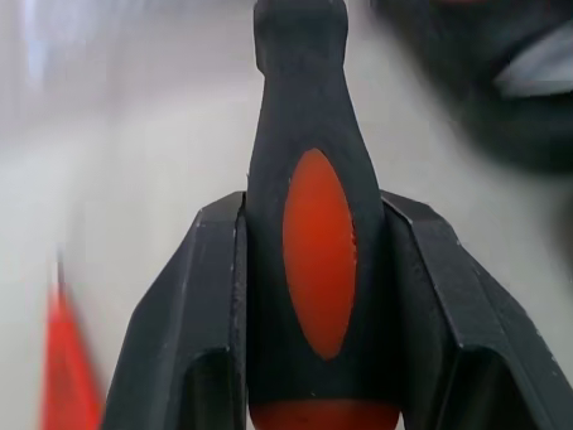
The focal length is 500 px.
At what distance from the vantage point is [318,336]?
7.0cm

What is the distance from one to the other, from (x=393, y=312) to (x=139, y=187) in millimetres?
136

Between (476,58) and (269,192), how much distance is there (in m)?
0.117

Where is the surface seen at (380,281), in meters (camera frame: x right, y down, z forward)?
(0.014, 0.010, 0.073)

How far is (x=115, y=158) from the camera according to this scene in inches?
7.80

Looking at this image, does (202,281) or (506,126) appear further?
(506,126)

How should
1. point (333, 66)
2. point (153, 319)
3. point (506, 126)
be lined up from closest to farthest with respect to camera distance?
point (153, 319), point (333, 66), point (506, 126)

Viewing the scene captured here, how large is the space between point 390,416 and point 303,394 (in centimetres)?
1.3

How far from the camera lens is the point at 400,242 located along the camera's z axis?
7.5cm

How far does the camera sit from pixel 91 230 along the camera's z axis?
0.580 ft

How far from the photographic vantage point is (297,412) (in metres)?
0.069

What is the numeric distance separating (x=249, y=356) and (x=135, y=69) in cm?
19.5

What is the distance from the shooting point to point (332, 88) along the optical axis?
85mm

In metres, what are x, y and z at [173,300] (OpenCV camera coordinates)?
(-0.014, 0.011, 0.063)

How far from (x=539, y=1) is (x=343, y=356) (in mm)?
164

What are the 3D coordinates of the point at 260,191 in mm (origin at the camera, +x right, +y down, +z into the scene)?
(-4, -4, 79)

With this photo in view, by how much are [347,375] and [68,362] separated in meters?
0.102

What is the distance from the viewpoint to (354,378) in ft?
0.228

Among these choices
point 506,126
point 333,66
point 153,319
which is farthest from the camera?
point 506,126

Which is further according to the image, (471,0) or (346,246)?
(471,0)

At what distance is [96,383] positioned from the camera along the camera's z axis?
0.141 metres

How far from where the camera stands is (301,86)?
0.279ft
